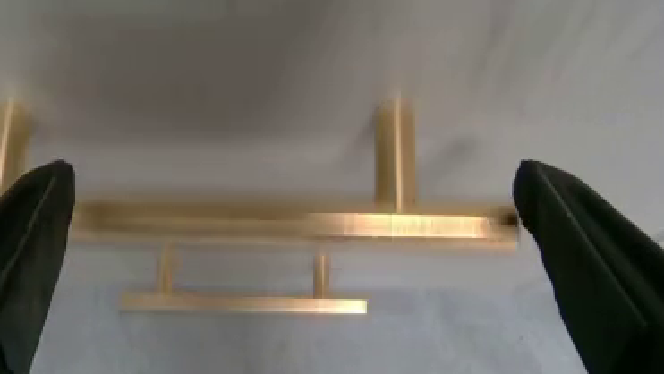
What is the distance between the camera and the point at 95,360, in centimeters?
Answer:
Seen from the camera, the point at 95,360 lies at a depth of 49.6 cm.
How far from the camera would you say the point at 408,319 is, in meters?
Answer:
Looking through the camera, the point at 408,319 is about 0.533 m away.
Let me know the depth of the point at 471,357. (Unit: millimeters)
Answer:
The camera is separated from the point at 471,357 by 531 mm.
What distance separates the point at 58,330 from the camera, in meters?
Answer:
The point at 58,330 appears at a camera distance of 0.501 m.
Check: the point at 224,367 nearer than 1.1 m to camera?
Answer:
yes
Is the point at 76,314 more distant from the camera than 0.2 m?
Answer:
yes
